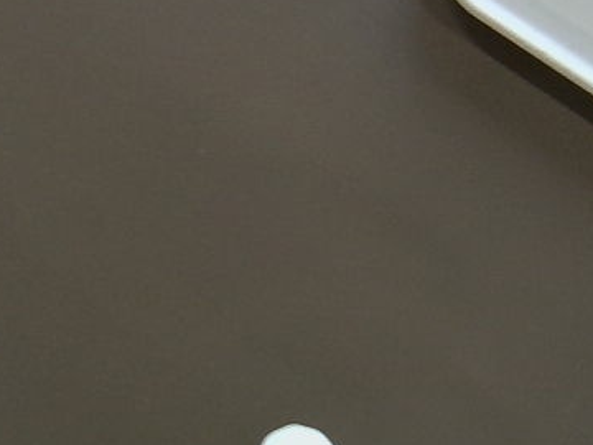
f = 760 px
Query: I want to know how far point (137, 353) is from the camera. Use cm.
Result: 27.5 cm
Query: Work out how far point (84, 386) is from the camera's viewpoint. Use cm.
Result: 27.8 cm
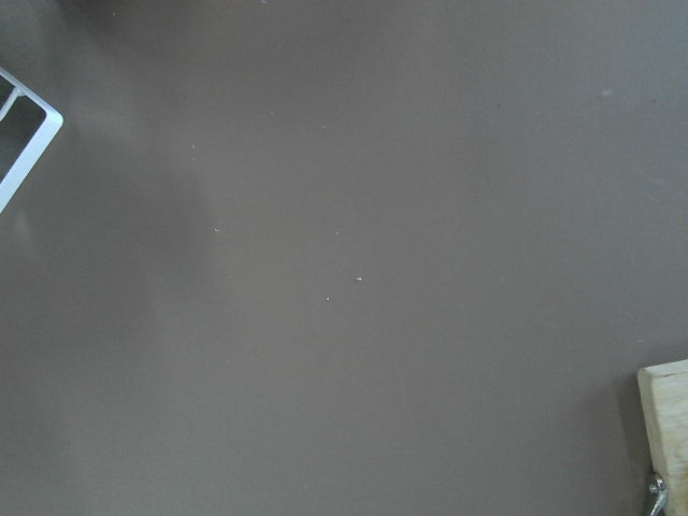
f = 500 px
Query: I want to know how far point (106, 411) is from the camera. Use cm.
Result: 30.9 cm
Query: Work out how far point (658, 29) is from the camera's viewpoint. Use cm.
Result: 28.4 cm
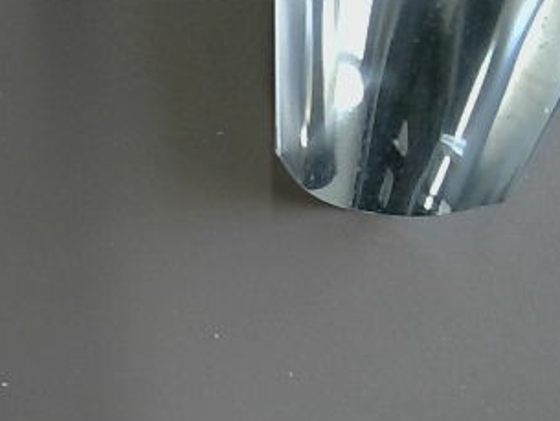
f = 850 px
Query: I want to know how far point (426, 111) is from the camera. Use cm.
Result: 25.4 cm
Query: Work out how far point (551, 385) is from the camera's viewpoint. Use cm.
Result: 28.2 cm
